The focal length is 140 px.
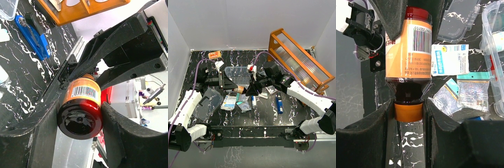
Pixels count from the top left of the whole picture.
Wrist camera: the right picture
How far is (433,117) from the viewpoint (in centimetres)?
9.0

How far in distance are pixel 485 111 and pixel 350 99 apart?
42.1cm

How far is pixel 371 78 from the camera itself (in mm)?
459

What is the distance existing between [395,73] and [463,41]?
1.071 ft

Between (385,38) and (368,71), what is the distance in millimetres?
380

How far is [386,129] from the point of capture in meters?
0.098

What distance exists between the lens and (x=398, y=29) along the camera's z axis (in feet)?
0.349

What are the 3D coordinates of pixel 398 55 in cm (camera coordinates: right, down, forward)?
(-1.8, -2.3, 11.1)

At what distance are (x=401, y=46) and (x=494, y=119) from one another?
0.988 feet

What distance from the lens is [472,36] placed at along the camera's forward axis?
0.380 meters

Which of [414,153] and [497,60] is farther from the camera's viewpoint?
[414,153]

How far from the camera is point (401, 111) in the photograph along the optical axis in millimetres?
121

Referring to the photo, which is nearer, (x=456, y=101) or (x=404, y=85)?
(x=404, y=85)

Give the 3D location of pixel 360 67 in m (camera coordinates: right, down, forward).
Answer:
(-0.214, -0.058, 0.488)

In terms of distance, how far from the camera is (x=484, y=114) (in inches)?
12.74

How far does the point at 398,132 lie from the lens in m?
0.388

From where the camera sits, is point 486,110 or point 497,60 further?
point 486,110
